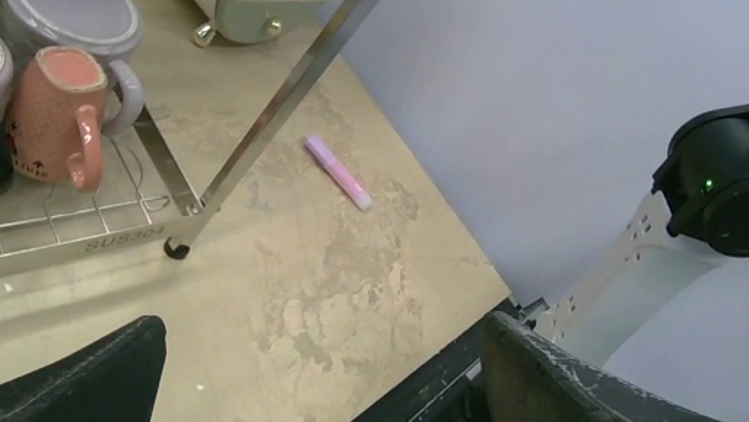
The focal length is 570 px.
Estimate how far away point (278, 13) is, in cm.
75.0
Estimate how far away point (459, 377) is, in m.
0.678
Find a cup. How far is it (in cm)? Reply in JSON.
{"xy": [56, 2], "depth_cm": 42.7}
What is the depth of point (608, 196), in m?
0.777
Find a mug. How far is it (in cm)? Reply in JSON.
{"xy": [56, 114], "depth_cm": 39.3}
